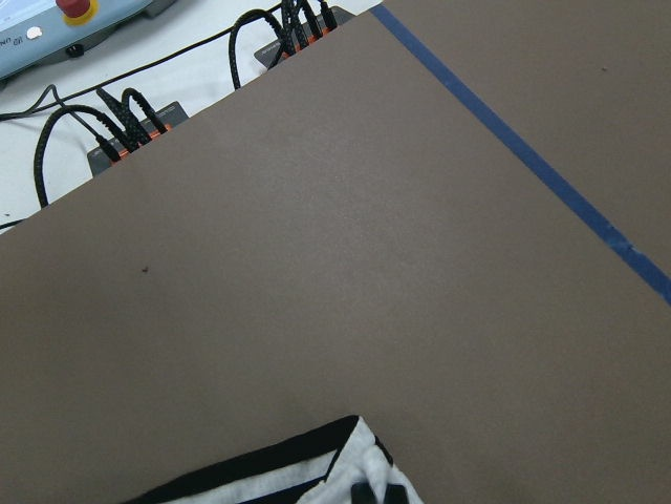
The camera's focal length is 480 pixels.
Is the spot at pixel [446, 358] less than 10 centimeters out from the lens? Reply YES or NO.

NO.

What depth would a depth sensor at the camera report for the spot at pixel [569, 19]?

30.9 centimeters.

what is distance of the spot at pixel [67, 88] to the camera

48.5 centimeters.

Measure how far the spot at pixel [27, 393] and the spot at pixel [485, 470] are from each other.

23.6 centimeters.

